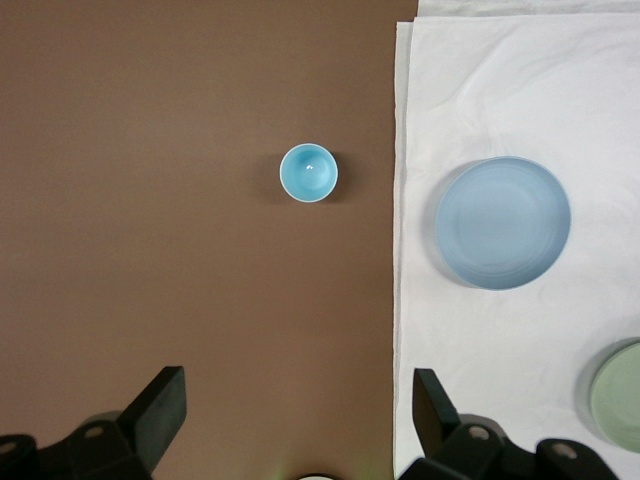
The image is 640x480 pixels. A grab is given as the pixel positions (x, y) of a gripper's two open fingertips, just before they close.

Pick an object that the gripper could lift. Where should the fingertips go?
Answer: [[292, 145], [310, 206]]

